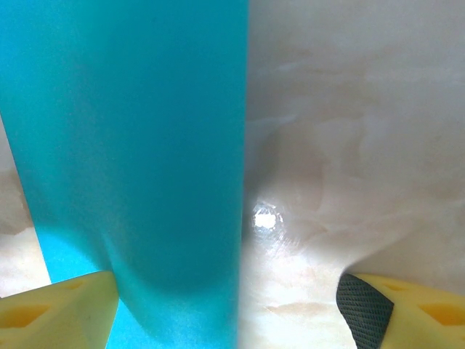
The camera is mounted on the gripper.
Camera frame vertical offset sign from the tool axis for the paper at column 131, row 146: up
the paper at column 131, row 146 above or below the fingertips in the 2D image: above
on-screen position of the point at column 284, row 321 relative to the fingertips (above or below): below
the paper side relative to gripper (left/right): left
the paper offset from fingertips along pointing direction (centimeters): 1.3
